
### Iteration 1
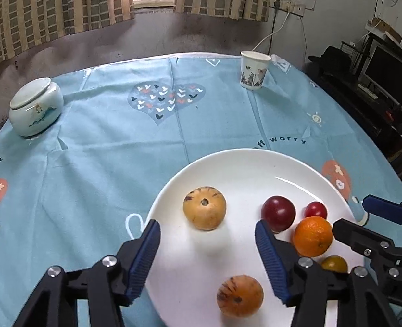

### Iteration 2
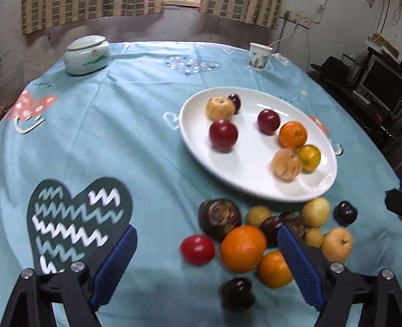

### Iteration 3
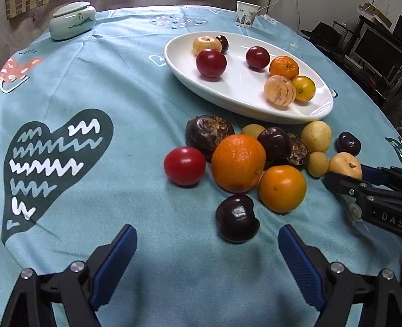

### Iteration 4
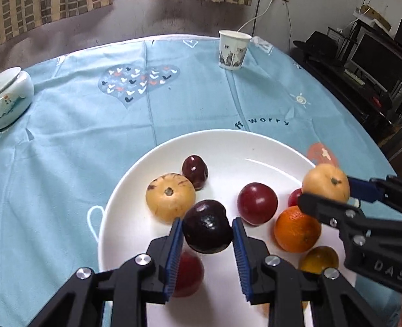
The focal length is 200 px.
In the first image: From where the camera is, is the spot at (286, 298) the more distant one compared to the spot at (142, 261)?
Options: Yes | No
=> No
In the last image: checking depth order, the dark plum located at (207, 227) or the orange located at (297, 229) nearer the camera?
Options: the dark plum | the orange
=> the dark plum
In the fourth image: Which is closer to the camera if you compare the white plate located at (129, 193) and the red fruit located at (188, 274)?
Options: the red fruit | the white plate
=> the red fruit
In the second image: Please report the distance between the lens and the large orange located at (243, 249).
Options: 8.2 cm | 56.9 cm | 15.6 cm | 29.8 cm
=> 15.6 cm
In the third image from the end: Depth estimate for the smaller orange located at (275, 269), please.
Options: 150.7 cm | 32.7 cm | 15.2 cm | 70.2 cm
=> 15.2 cm
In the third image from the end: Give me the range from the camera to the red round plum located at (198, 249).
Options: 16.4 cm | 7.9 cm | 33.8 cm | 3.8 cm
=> 16.4 cm
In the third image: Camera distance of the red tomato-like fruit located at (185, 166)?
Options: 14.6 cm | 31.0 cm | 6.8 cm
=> 14.6 cm
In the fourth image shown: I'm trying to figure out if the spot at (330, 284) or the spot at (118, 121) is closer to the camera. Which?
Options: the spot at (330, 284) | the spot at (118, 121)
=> the spot at (330, 284)
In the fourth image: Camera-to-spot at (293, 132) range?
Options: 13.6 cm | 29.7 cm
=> 29.7 cm
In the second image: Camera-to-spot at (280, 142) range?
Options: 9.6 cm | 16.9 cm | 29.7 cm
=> 29.7 cm
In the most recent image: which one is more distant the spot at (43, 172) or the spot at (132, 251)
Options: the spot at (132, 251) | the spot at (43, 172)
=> the spot at (43, 172)
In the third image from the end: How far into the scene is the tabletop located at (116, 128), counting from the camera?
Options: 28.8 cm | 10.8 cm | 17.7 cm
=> 28.8 cm
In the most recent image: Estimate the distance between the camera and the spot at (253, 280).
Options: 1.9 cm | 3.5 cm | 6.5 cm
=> 6.5 cm
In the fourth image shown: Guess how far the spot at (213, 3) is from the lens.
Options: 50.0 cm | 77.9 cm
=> 77.9 cm
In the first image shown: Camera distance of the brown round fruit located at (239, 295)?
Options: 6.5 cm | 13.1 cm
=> 13.1 cm
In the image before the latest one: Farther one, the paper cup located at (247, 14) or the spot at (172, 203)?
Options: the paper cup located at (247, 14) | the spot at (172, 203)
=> the paper cup located at (247, 14)
